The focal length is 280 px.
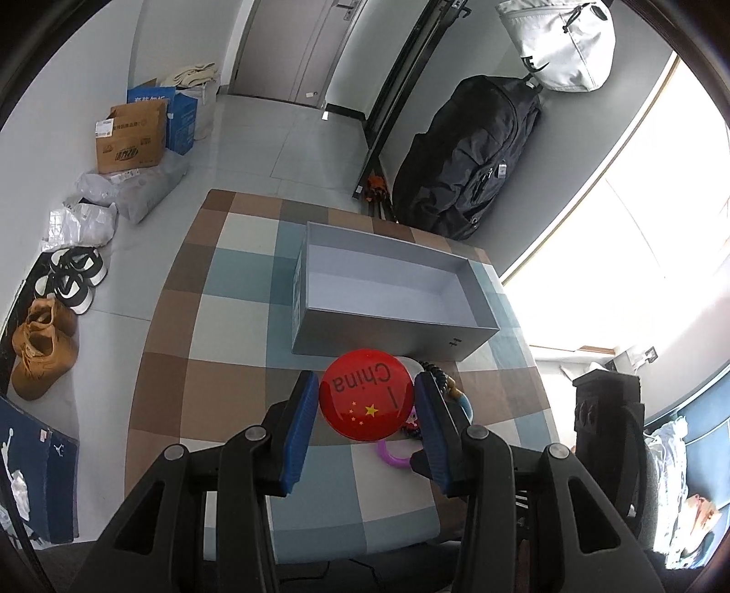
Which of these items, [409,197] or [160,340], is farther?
[409,197]

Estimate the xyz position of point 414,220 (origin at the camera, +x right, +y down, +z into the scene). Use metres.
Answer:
(0.117, -0.213, 0.629)

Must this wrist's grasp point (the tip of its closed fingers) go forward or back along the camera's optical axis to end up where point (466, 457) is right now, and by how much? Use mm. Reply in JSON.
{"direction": "back", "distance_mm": 62}

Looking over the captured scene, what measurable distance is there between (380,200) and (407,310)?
39.23 inches

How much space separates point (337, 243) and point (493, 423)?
0.24m

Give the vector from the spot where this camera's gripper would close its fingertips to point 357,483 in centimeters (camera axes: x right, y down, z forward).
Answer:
(-0.5, 9.2, 4.9)

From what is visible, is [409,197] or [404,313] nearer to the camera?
[404,313]

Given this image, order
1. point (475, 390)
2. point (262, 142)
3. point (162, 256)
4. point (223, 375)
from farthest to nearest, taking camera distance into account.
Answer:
point (262, 142) → point (162, 256) → point (475, 390) → point (223, 375)

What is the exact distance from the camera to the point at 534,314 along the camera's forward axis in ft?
2.25

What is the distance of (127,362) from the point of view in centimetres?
48.9

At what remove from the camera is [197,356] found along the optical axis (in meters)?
0.19

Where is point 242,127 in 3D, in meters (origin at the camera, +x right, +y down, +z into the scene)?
(-0.735, -1.116, 1.320)

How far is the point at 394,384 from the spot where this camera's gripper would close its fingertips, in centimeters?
2.4

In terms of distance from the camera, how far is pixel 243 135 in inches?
49.36

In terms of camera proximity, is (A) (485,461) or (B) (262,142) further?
(B) (262,142)

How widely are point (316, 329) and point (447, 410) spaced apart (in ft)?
0.43

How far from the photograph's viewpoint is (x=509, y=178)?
1.674 ft

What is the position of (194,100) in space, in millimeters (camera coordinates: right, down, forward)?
(-765, -950, 816)

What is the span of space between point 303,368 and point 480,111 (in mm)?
552

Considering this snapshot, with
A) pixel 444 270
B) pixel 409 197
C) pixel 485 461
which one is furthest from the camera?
pixel 409 197

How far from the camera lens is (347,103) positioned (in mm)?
1936

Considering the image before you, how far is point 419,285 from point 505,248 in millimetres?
335

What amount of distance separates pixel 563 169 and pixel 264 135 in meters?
1.53

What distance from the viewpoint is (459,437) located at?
7.5 cm

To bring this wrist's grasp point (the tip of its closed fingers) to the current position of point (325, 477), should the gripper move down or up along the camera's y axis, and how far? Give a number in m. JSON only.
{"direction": "down", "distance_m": 0.085}

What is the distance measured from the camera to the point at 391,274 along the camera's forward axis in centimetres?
30.5

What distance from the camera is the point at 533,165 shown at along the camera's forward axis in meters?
0.45
